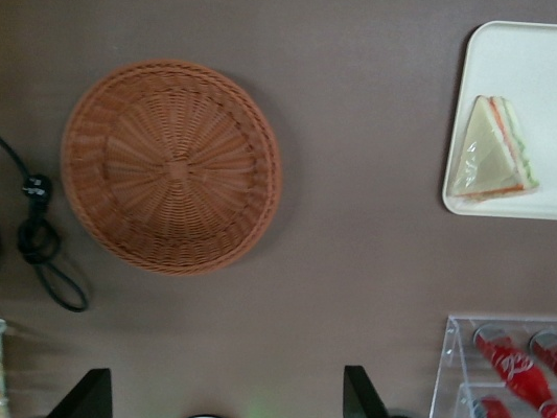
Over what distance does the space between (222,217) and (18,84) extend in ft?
1.119

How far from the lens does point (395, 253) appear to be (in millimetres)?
632

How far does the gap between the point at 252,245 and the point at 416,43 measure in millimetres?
357

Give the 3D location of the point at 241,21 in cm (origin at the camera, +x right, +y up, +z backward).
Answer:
(-4.9, 25.2, -54.8)

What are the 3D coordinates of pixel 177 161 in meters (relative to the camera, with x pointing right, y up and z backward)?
(-0.145, 0.068, -0.587)

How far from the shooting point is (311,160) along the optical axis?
59.6 centimetres

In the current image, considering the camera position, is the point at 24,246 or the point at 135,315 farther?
the point at 135,315

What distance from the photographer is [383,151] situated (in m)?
0.590

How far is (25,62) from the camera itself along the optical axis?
1.865 feet

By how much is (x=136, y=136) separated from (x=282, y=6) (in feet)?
0.880

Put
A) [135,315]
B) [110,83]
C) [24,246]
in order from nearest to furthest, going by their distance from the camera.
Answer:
[110,83]
[24,246]
[135,315]

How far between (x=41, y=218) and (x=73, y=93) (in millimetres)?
194

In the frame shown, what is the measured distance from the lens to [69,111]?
58.5 cm

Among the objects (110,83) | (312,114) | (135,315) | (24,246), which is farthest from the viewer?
(135,315)

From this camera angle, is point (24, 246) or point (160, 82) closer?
point (160, 82)

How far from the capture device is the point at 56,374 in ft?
2.313

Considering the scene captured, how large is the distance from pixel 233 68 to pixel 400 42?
0.231 meters

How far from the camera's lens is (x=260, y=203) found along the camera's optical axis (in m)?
0.574

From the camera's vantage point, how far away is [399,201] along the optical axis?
2.000 feet

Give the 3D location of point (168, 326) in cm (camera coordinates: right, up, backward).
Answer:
(-18.3, -19.7, -67.6)

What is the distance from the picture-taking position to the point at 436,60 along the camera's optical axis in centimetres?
55.5

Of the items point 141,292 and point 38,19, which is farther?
point 141,292

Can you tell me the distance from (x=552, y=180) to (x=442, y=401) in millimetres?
416
